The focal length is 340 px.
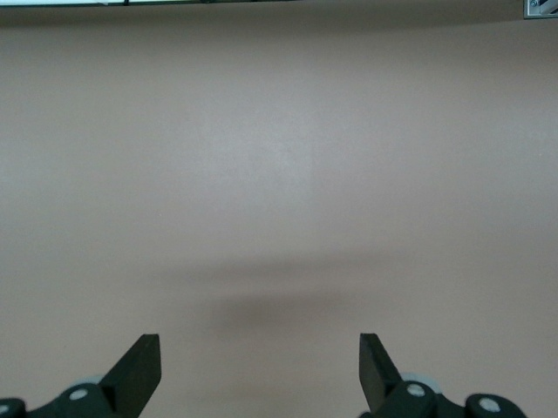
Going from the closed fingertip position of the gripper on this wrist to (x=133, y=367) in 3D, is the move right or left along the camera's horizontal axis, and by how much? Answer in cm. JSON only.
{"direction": "left", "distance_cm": 4.4}

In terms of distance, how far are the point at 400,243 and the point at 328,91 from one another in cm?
29.7

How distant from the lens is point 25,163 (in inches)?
22.95

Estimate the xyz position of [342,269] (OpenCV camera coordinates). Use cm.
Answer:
(10.8, 10.1, 60.2)

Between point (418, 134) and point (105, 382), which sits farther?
point (418, 134)

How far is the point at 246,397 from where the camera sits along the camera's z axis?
2.002ft

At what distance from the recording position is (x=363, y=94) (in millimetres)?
587

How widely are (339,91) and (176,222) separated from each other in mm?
365

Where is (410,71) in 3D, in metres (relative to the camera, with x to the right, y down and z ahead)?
(0.224, -0.246, 0.586)

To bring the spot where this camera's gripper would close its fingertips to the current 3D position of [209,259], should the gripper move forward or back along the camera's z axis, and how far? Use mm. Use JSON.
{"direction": "forward", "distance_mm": 433}

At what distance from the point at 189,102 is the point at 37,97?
262 mm

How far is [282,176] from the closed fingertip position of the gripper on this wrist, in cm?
44.6

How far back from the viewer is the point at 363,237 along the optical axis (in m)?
0.60

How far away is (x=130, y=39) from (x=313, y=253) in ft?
1.60

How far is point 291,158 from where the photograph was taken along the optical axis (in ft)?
1.94

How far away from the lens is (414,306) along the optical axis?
60.7 cm

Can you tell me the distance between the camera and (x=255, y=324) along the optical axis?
0.60m

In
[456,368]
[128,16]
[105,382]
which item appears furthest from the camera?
[456,368]

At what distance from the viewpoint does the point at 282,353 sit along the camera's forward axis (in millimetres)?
607

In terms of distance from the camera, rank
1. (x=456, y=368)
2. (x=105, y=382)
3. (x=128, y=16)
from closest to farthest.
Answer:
1. (x=105, y=382)
2. (x=128, y=16)
3. (x=456, y=368)

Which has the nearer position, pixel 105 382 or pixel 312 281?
pixel 105 382

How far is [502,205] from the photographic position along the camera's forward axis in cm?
60.1

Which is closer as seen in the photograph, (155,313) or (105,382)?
(105,382)

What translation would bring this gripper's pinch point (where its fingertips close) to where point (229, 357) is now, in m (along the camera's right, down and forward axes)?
(-0.083, 0.199, 0.442)

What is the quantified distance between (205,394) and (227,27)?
65.2 centimetres

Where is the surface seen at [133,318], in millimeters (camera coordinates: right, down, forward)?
(-264, 189, 600)

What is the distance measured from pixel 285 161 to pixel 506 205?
404 mm
